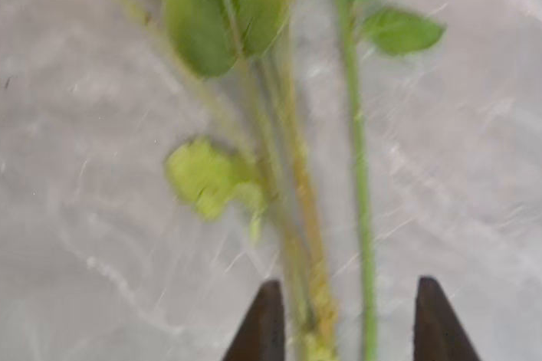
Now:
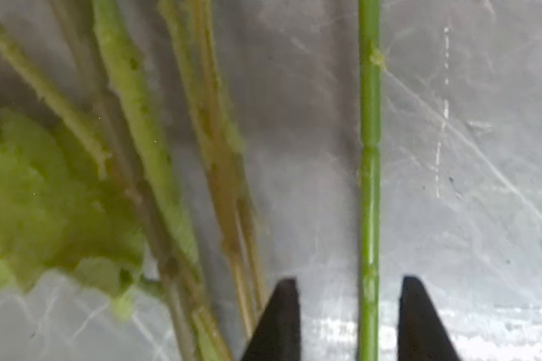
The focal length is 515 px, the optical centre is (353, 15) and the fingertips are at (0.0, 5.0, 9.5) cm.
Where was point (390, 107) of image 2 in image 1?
[370, 144]
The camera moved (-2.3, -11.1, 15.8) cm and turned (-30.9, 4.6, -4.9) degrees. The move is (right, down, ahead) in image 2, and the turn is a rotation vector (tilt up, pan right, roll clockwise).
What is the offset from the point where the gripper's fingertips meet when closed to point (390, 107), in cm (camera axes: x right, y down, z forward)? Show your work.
Match in image 1: (370, 144)
Lens distortion: small
With the camera's turn undone = (370, 144) rotated by (30.9, -4.6, 4.9) degrees = (329, -142)
Shift in y = -142 - 107 = -249 px
Pixels from centre = -142 - 15 = -157 px
Depth = (focal length * move down - pixels from centre * move ahead) / shift = (515 * (-11.1) - (-157) * 15.8) / (-249) = (-5716.5 - (-2480.6)) / (-249) = -3235.9 / (-249) = 13.0 cm
Right of the camera = (x - centre x) * depth / focal length = (390 - 353) * 13.0 / 515 = 0.9 cm
Down from the camera = (y - centre y) * depth / focal length = (107 - 15) * 13.0 / 515 = 2.3 cm
From the fingertips = (right, down, depth) - fingertips = (0.9, 2.3, 13.0) - (0.0, 5.0, 9.5) = (0.9, -2.7, 3.5) cm
Is that point where the fingertips would close? no
